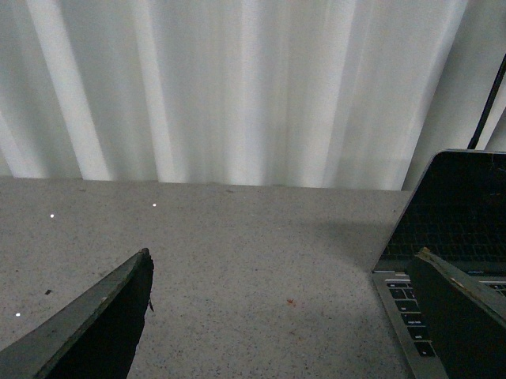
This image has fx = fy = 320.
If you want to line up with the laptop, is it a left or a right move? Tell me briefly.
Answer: Right, no doubt.
